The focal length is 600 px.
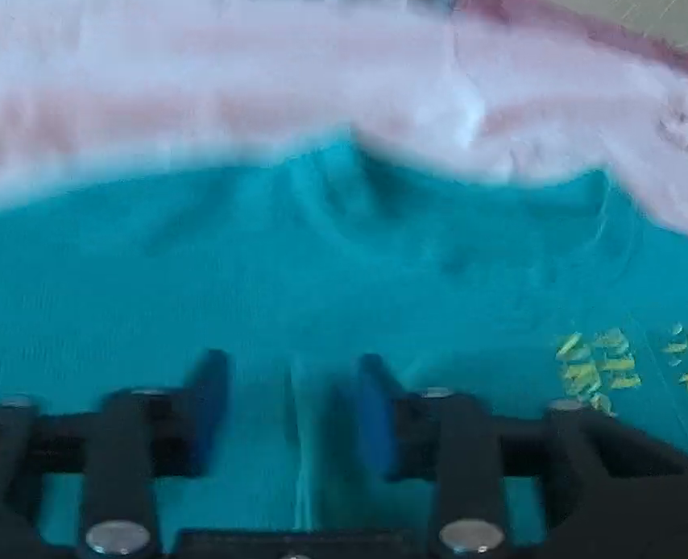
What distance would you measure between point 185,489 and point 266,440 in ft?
0.089

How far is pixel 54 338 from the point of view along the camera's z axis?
160mm

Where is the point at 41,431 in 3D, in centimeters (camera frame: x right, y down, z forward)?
(-4.8, 2.6, 8.6)

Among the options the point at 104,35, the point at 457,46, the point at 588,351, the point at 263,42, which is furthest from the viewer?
the point at 457,46

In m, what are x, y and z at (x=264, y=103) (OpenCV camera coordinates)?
(-0.038, -0.085, 0.282)

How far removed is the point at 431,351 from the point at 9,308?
13.7 centimetres

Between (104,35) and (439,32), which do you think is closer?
(104,35)

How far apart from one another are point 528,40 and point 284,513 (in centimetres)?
43.5

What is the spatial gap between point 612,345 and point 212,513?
0.172 meters

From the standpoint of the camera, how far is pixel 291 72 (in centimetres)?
31.0

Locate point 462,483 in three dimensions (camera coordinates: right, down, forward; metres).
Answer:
(0.017, 0.028, 0.078)

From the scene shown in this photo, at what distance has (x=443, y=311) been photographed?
22.0 cm

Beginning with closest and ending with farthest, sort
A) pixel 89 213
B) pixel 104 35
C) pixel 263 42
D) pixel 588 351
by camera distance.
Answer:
pixel 89 213 < pixel 588 351 < pixel 104 35 < pixel 263 42

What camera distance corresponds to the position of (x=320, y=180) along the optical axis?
0.807 ft

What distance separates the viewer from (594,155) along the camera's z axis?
361mm

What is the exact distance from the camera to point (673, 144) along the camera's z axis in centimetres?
43.0

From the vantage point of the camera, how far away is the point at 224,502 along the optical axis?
0.143 meters

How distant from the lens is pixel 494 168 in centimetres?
30.6

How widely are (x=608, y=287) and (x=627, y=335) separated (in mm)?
29

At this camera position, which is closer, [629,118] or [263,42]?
[263,42]

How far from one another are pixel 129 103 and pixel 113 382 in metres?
0.142

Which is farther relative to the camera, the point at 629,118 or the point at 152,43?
the point at 629,118

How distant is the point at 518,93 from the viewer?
0.379m
